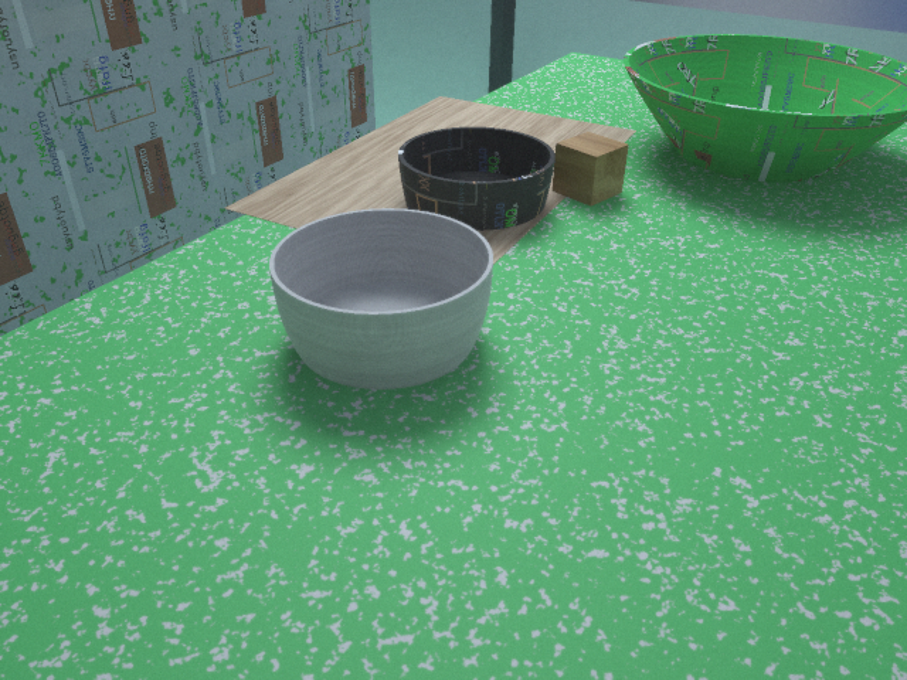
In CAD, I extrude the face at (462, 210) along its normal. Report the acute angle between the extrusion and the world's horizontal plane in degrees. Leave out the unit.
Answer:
8
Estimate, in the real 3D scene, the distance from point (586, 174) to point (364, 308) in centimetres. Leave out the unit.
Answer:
22
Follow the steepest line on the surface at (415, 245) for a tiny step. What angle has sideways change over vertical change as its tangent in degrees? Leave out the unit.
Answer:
7
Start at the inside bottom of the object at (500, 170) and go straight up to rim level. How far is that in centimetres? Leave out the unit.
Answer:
3
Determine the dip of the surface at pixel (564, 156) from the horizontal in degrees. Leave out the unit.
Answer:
90
